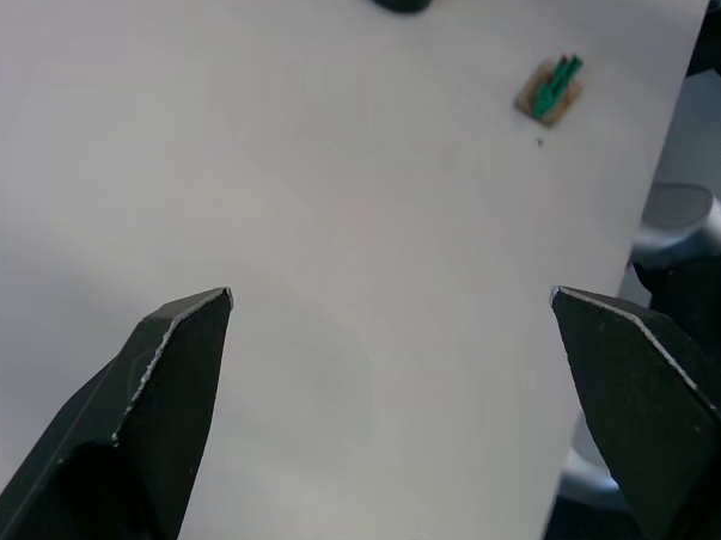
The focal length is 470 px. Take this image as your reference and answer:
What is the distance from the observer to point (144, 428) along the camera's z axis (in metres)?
0.062

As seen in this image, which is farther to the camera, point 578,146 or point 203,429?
point 578,146

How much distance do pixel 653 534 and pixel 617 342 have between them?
0.029 metres

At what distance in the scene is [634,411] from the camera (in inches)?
2.90

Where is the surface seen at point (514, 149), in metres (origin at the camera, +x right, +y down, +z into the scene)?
(0.084, -0.066, 0.258)

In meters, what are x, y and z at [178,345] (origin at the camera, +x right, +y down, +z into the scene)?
(-0.028, 0.012, 0.073)

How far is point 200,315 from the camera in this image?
82mm

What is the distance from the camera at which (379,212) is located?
0.735 feet

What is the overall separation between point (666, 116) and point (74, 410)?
0.357 m

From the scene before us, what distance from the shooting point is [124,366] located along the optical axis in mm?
66

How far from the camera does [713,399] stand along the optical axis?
2.41 inches

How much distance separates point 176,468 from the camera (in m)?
0.069

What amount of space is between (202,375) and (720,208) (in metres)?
0.406

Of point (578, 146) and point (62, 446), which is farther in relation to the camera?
point (578, 146)

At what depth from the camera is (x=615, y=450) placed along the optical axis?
0.078 meters

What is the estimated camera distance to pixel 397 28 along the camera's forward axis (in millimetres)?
268

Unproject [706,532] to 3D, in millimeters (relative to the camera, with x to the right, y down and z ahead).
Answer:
(46, 35, 63)

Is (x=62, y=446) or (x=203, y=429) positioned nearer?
(x=62, y=446)

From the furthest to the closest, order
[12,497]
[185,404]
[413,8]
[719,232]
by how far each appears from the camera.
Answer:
[719,232] > [413,8] > [185,404] > [12,497]

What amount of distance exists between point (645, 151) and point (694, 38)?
4.70 inches

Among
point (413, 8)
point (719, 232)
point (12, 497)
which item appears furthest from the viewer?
point (719, 232)

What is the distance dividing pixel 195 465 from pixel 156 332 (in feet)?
0.077
